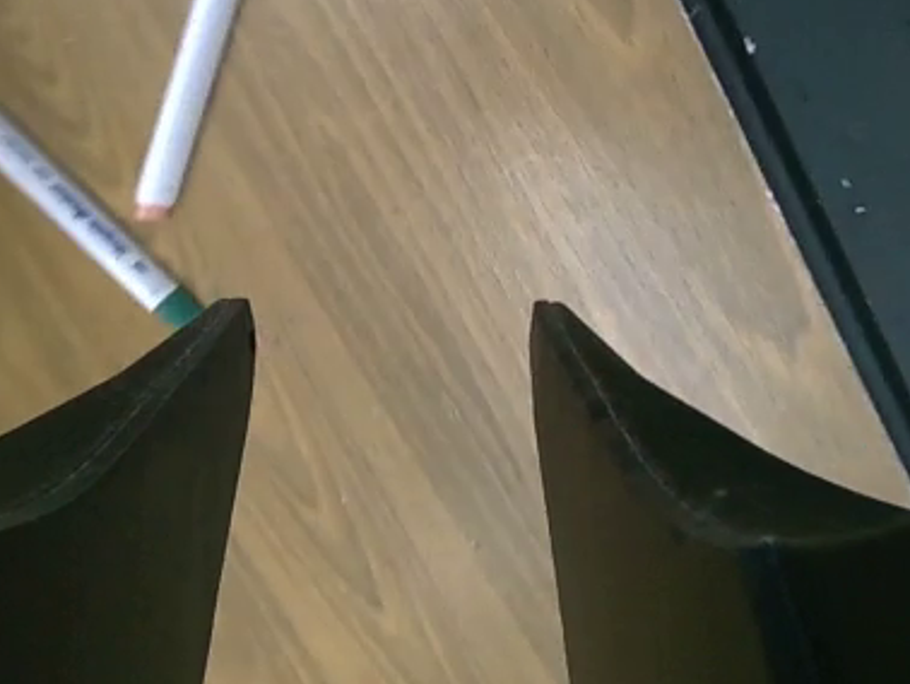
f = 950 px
Locate a green-capped marker with one point.
(x=68, y=215)
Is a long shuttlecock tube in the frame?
no
